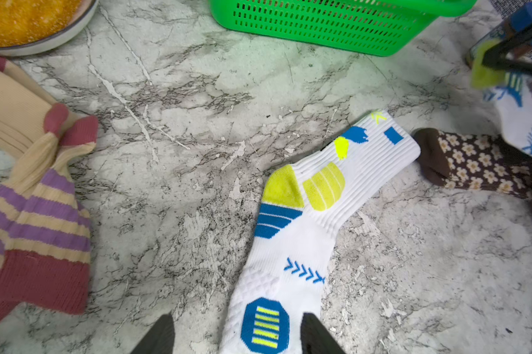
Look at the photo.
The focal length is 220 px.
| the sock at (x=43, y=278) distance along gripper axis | 7.6 cm. |
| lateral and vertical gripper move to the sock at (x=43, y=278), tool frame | Left 15.9 cm, down 5.2 cm. |
